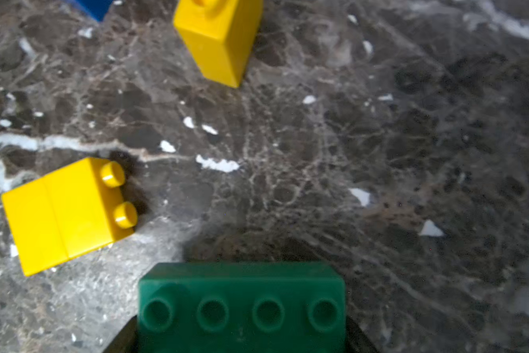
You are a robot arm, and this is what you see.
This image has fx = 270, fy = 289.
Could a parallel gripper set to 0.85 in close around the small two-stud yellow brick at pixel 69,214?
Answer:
no
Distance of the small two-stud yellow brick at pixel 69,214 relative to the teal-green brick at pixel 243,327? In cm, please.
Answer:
approximately 7.3 cm
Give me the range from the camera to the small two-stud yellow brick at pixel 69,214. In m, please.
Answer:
approximately 0.100 m
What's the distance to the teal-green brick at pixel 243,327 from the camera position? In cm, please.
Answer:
approximately 7.8 cm
